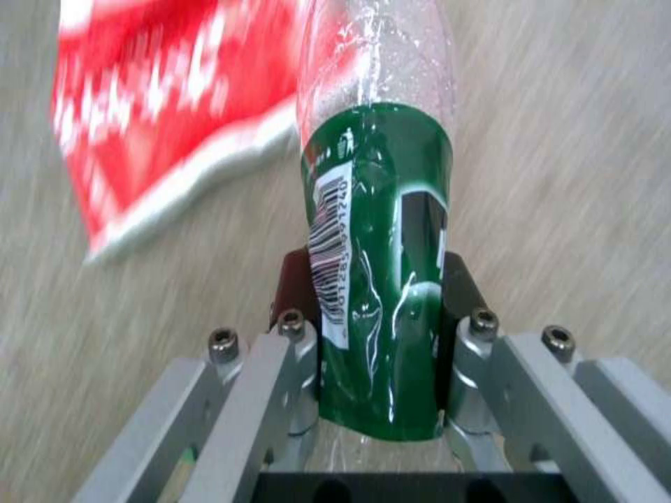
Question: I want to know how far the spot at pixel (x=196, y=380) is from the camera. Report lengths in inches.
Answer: about 3.0 inches

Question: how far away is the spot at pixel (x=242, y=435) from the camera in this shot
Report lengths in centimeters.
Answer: about 6.0 centimeters

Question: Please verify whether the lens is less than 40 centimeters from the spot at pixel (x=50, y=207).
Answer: yep

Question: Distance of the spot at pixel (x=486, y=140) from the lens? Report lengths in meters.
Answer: about 0.212 meters

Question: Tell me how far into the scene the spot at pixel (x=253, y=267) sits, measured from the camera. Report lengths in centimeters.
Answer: about 16.5 centimeters

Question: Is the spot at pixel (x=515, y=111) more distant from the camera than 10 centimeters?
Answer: yep

